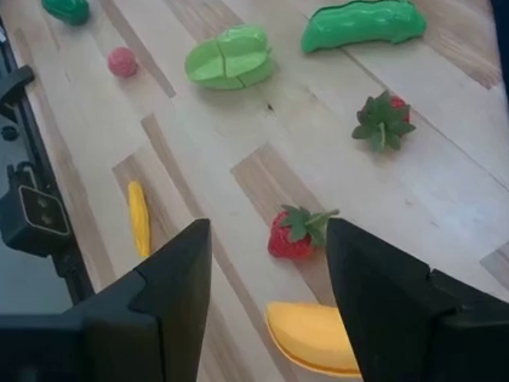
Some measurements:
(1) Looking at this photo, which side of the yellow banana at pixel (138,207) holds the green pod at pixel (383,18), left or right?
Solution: Right
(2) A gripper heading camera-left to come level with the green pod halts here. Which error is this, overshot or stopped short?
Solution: Overshot
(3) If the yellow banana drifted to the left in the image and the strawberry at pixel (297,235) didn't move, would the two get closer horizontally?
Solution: No
